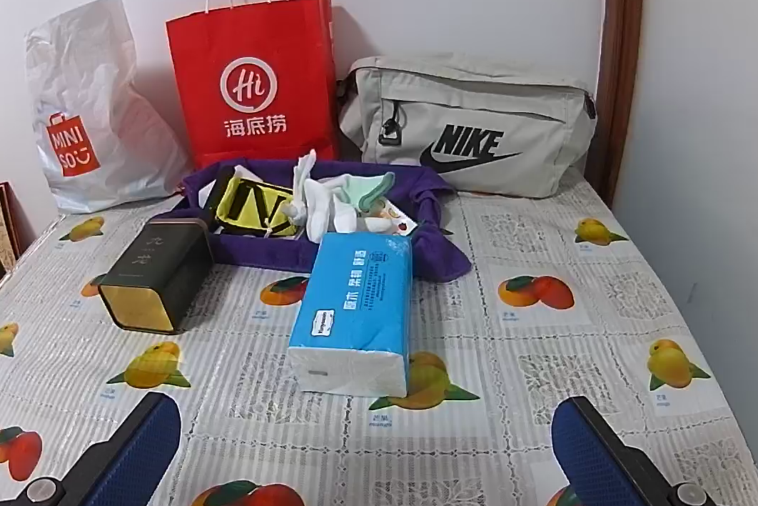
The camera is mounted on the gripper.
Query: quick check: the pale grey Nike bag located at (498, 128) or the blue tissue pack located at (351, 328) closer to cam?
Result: blue tissue pack
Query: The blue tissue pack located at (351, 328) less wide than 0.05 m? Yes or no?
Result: no
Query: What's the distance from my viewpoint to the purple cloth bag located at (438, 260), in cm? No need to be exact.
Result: 45
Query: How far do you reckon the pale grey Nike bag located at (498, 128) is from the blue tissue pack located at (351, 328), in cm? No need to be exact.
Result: 38
